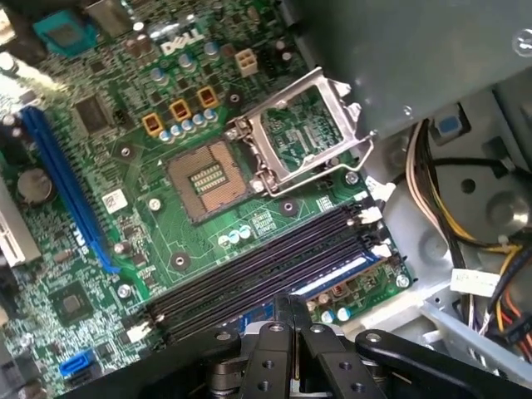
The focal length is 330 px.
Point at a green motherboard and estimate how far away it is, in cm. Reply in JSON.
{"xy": [119, 103], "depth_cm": 20.2}
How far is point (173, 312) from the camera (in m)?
0.198
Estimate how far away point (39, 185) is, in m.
0.195
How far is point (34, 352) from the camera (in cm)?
20.1
